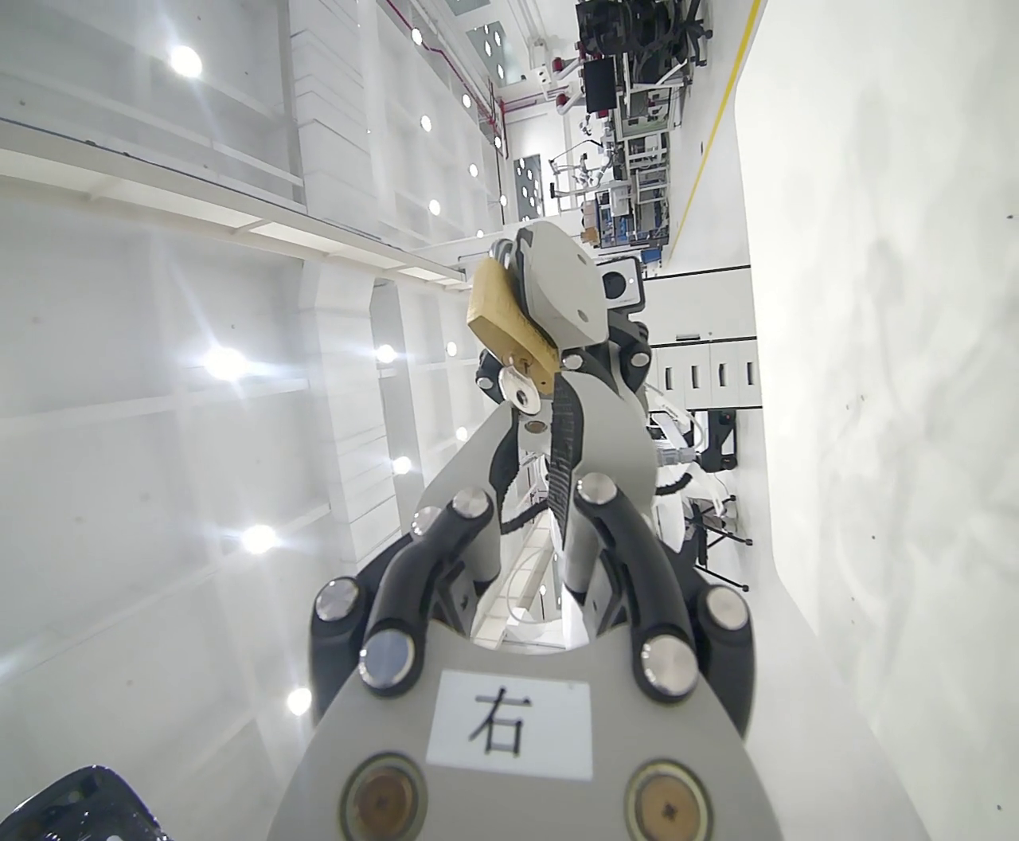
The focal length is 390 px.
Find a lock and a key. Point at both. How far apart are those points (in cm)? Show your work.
Lock: pixel (504, 319), depth ~ 12.5 cm
Key: pixel (521, 394), depth ~ 13.6 cm
Offset in the image plane ~ 2.5 cm
Depth offset = 13.6 - 12.5 = 1.1 cm
Distance = sqrt(offset in the image plane**2 + depth offset**2) = sqrt(2.5**2 + 1.1**2) = 2.7 cm
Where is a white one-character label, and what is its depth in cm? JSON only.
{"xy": [511, 725], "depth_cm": 4.9}
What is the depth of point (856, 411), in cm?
26.2
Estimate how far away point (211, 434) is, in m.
2.697
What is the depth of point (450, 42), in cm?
486.7
